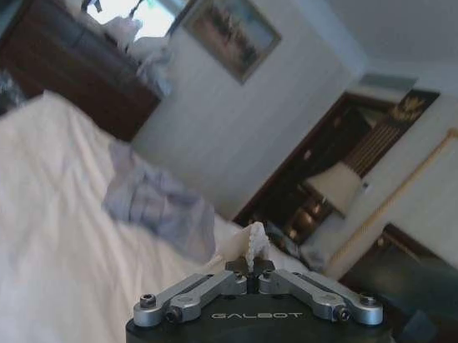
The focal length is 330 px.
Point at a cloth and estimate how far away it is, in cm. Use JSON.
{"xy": [145, 196], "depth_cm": 98.2}
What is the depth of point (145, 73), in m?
2.675
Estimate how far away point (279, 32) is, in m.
3.324
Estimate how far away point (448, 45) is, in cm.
251.1
